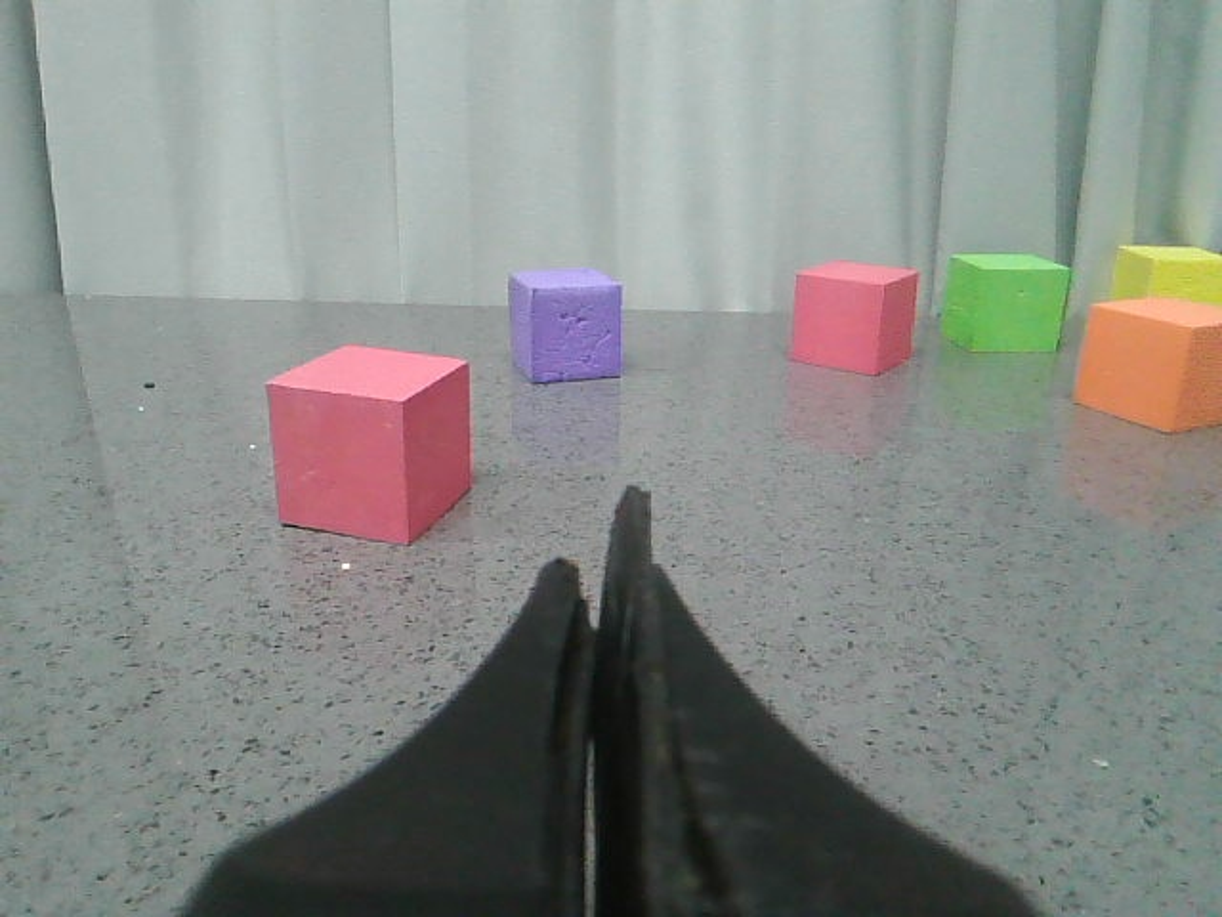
**Coming at the block at column 371, row 421 from the side opposite the red cube at column 854, row 310: is that the right or left in the camera image? Answer in JSON.**
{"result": "left"}

**Which direction, as seen by the camera, would carry the red cube at column 854, row 310 toward the block at column 371, row 421 rather than away from it: right or left? Answer in JSON.**
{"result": "left"}

